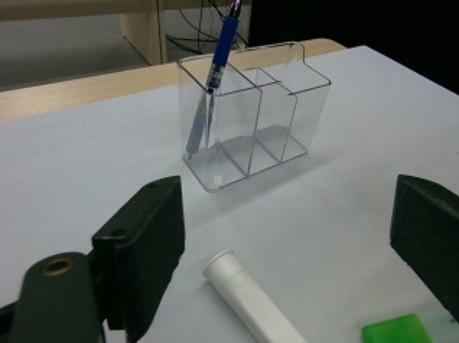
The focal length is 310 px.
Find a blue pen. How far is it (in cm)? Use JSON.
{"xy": [201, 124], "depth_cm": 24.7}
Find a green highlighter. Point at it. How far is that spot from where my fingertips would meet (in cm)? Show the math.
Where the fingertips would meet: at (290, 194), depth ≈ 11.4 cm
Green highlighter: at (400, 330), depth ≈ 20.4 cm
Ahead = object depth - fingertip depth = 20.4 - 11.4 = 9.0 cm
Right of the fingertips ≈ 8.0 cm
Down from the fingertips ≈ 9.6 cm
Total distance = √(ahead² + right² + down²) = √(9.0² + 8.0² + 9.6²) = 15.4 cm
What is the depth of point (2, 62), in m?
1.612
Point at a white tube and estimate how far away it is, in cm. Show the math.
Location: (272, 327)
Opposite edges: (241, 317), (267, 295)
Apparent size = √((267 - 241)² + (317 - 295)²) = 34 px
Real size ≈ 2.1 cm
Distance = focal length · real size / apparent size = 310 · 2.1 / 34 = 19.1 cm
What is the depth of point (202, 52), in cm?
201.6
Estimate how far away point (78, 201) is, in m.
0.258
